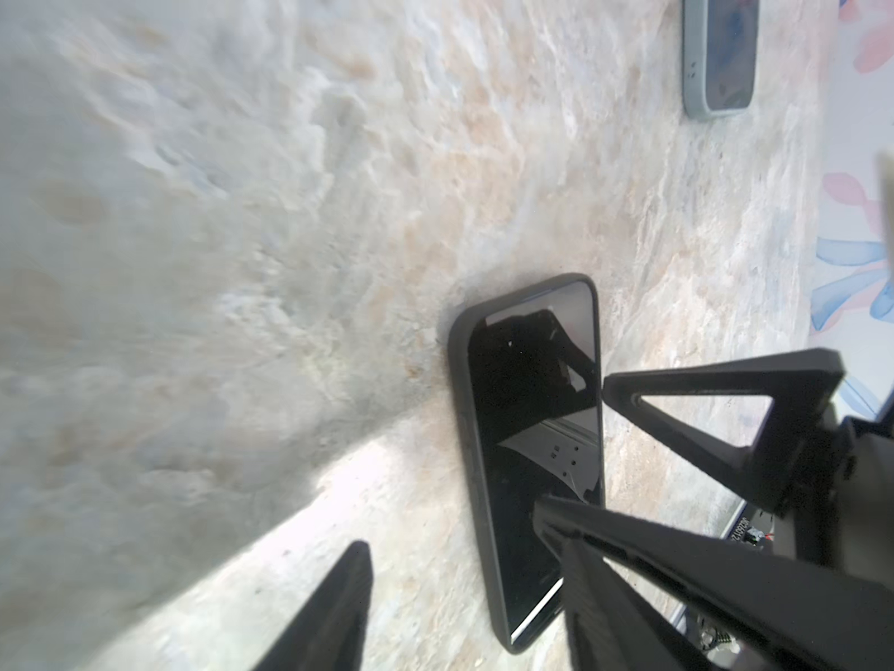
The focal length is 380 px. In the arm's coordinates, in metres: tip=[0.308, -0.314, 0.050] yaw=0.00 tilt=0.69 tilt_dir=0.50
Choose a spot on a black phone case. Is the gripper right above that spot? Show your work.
Black phone case: at (477, 313)
Where the gripper would land: (392, 491)
Gap right in the picture ≈ 0.030 m
Gap up in the picture ≈ 0.054 m
Picture right, in the arm's axes = (cos(yaw), sin(yaw)) = (cos(0.00), sin(0.00)) = (1.000, 0.000)
Picture up, in the arm's axes = (-sin(yaw), cos(yaw)) = (0.000, 1.000)
Move = gap right × picture right + gap up × picture up = 0.030 × (1.000, 0.000) + 0.054 × (0.000, 1.000) = (0.030, 0.054) m
Goal = tip + move = (0.308, -0.314) + (0.030, 0.054) = (0.338, -0.260) m
Length of the move = √(0.030² + 0.054²) = 0.062 m
Lined up (within 0.02 m)? 0.062 ≥ 0.02, so no
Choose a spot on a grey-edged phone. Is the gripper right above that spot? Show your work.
Grey-edged phone: at (526, 373)
Where the gripper would land: (392, 491)
Gap right in the picture ≈ 0.053 m
Gap up in the picture ≈ 0.032 m
Picture right, in the arm's axes = (cos(yaw), sin(yaw)) = (cos(0.00), sin(0.00)) = (1.000, 0.000)
Picture up, in the arm's axes = (-sin(yaw), cos(yaw)) = (0.000, 1.000)
Move = gap right × picture right + gap up × picture up = 0.053 × (1.000, 0.000) + 0.032 × (0.000, 1.000) = (0.053, 0.032) m
Goal = tip + move = (0.308, -0.314) + (0.053, 0.032) = (0.361, -0.282) m
Length of the move = √(0.053² + 0.032²) = 0.062 m
Lined up (within 0.02 m)? 0.062 ≥ 0.02, so no
